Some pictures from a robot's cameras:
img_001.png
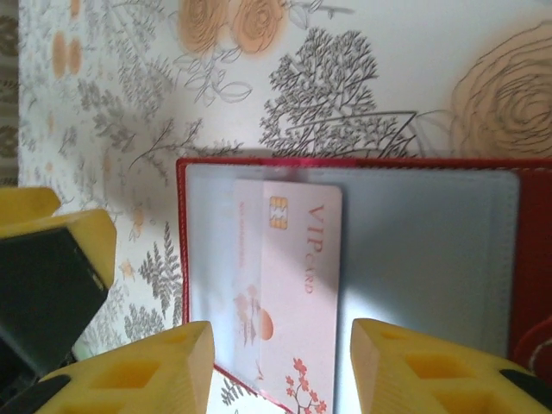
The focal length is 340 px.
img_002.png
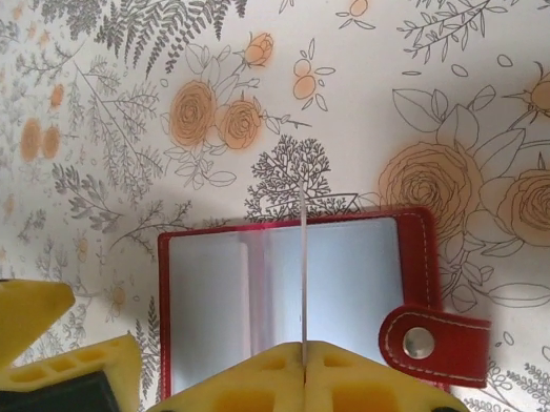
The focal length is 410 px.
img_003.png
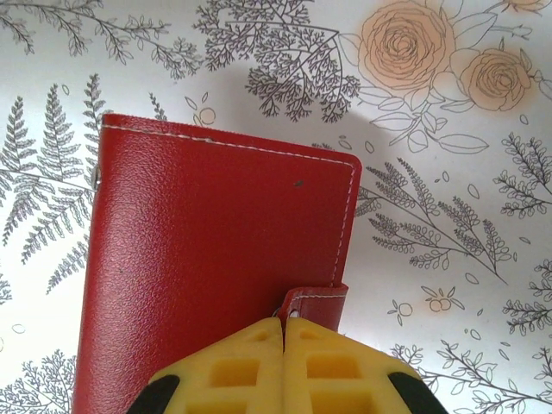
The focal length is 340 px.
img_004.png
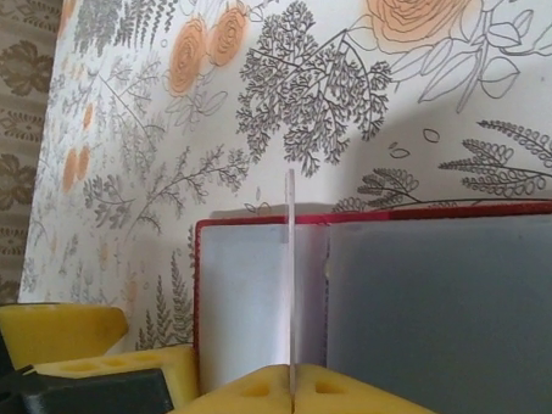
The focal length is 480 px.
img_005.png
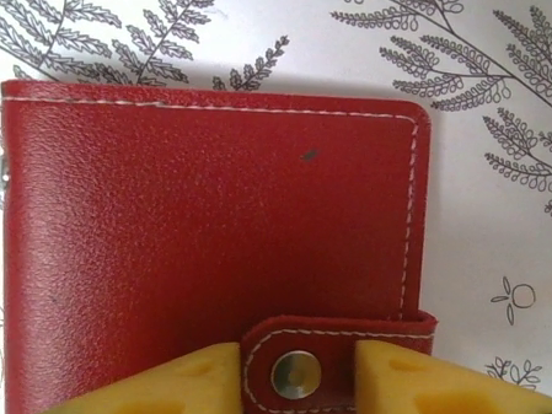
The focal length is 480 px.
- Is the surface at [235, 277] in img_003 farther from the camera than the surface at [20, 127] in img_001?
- No
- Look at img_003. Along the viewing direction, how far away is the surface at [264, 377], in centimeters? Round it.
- 6 cm
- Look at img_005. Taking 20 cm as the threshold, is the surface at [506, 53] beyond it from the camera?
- No
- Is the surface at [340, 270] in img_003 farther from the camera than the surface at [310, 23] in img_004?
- No
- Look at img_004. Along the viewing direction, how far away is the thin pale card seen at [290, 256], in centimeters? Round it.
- 14 cm
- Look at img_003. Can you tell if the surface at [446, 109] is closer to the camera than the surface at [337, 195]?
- No
